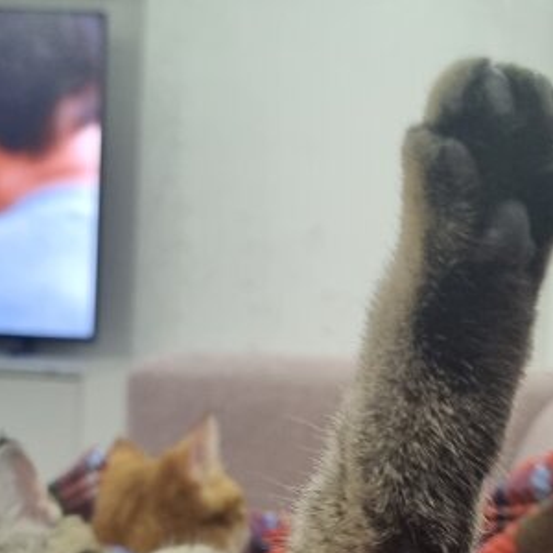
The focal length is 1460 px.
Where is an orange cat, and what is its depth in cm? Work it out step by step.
Location: (170, 496)
Edge pixels: (96, 496), (242, 496)
Size in pixels = 242 - 96 = 146 px
Real size ≈ 10.0 cm
Distance = focal length * real size / size in pixels = 1460 * 10.0 / 146 = 100.0 cm
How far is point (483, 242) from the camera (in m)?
0.62
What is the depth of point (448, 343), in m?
0.64
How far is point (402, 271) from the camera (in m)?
0.64
